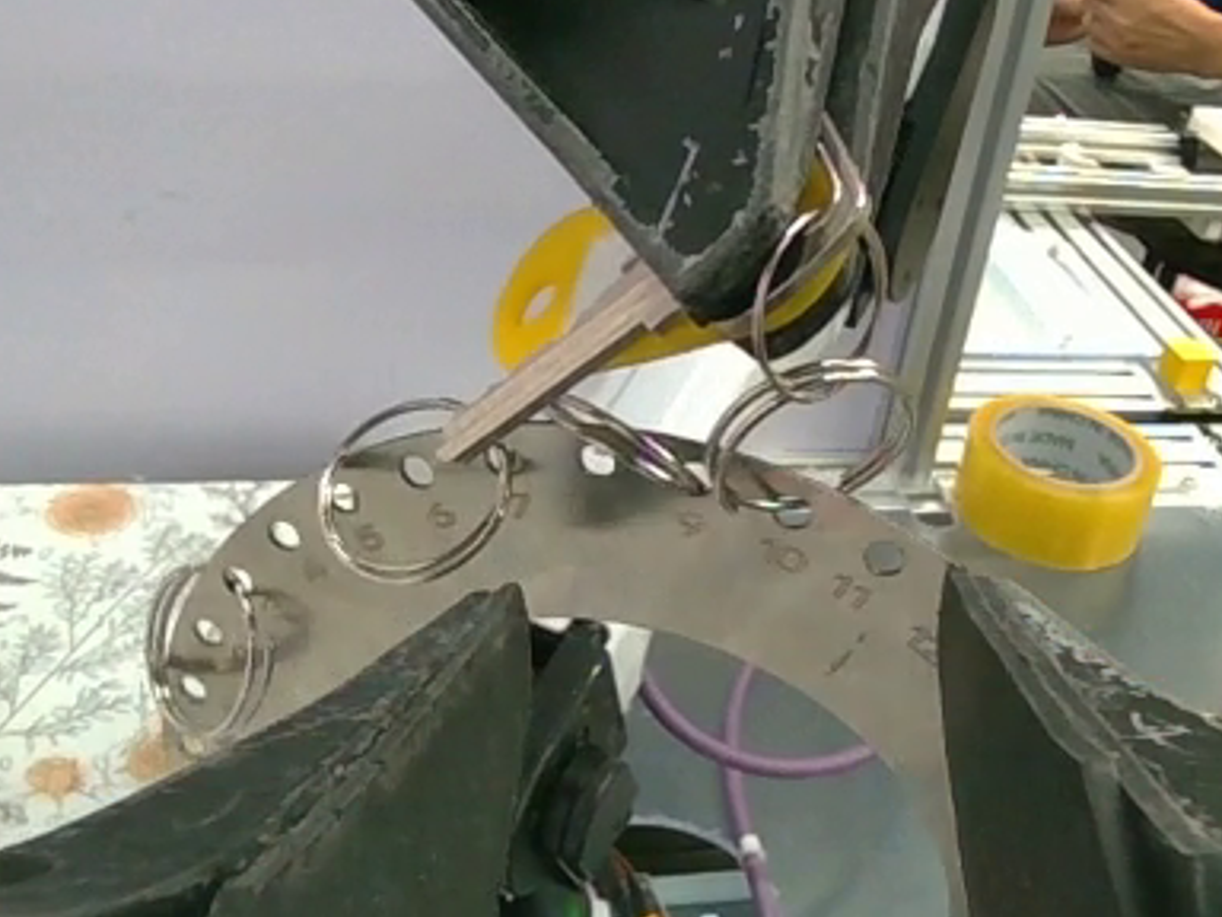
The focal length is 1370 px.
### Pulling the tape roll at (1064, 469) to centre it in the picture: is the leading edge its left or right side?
Left.

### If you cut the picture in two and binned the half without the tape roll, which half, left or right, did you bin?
Left.

